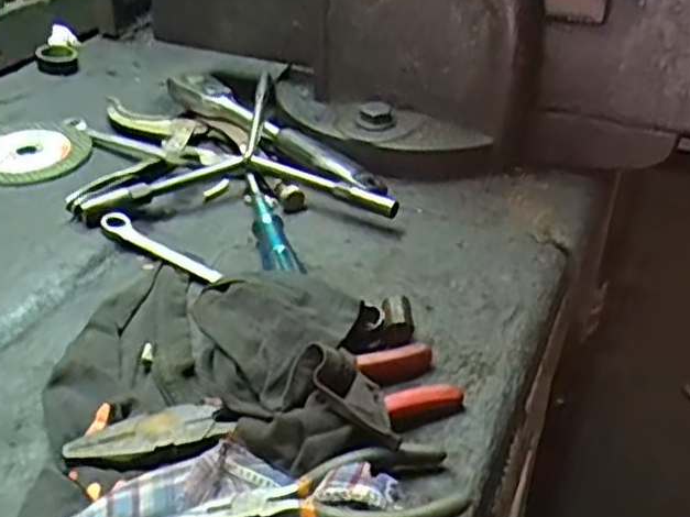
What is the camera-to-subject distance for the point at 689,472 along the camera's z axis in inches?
63.05

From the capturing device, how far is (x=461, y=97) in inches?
25.48

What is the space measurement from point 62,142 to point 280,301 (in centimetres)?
34.0

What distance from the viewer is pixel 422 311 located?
49.4 cm

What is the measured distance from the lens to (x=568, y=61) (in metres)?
0.603

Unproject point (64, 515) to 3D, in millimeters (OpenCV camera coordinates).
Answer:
(-129, 118, 352)

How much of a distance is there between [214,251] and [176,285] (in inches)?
1.82

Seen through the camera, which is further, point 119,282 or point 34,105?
point 34,105

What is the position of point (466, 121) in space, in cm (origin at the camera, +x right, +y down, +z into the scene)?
(10.2, -11.4, 65.7)

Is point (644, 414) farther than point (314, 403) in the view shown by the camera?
Yes

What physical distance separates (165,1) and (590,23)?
1.256ft

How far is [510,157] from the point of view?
0.648 m

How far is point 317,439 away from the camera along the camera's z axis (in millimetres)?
380

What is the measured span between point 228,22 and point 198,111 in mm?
86

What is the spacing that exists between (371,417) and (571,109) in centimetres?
34.7

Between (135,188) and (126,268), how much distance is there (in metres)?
0.073

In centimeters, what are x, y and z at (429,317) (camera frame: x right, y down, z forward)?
(5.3, 3.7, 48.6)

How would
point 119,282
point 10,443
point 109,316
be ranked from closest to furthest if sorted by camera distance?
1. point 10,443
2. point 109,316
3. point 119,282

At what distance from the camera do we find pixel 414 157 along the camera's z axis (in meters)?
0.627

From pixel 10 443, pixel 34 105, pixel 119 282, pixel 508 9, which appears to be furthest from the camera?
pixel 34 105

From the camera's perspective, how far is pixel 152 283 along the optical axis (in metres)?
0.515

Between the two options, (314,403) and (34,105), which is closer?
(314,403)

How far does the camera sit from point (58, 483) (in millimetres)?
364
